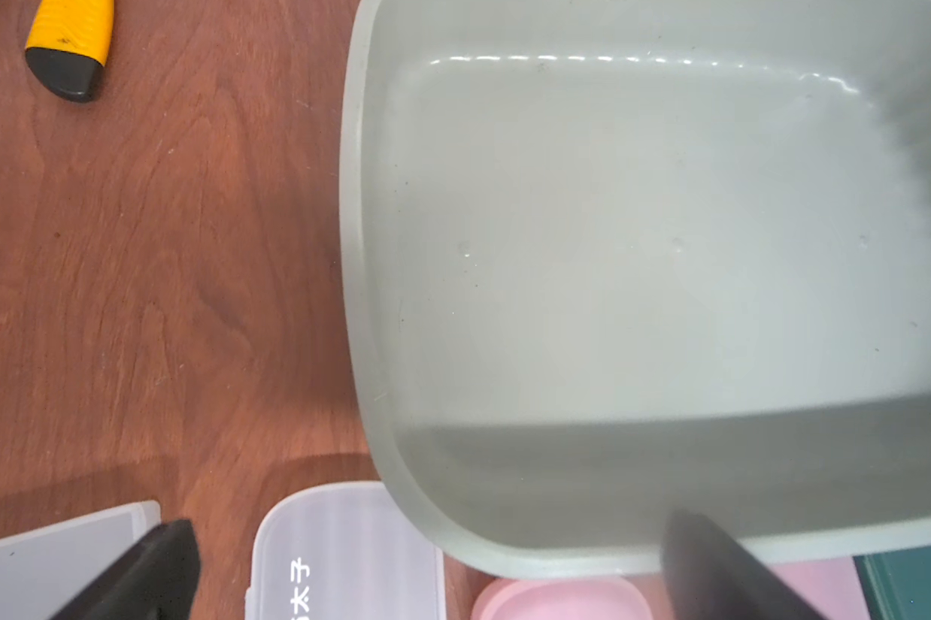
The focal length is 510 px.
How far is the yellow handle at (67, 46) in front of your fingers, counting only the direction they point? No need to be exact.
20 centimeters
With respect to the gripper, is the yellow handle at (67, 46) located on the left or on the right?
left
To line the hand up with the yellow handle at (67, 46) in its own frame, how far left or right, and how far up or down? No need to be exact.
18 centimeters left / 6 centimeters up
